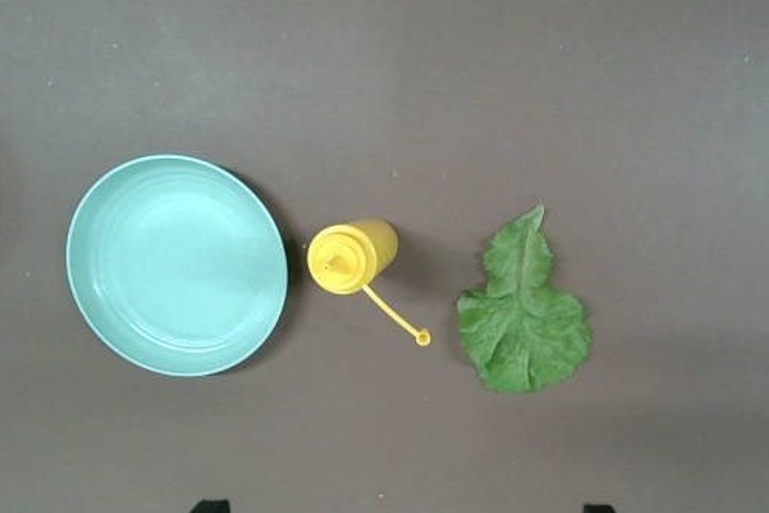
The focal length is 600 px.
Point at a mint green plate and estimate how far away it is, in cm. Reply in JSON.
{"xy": [176, 250], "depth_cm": 54.3}
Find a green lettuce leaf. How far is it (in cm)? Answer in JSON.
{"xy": [526, 331], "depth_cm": 54.5}
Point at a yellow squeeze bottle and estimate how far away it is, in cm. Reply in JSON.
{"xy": [350, 251], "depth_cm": 39.2}
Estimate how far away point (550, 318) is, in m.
0.542
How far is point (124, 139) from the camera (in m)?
0.532
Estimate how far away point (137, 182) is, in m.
0.525
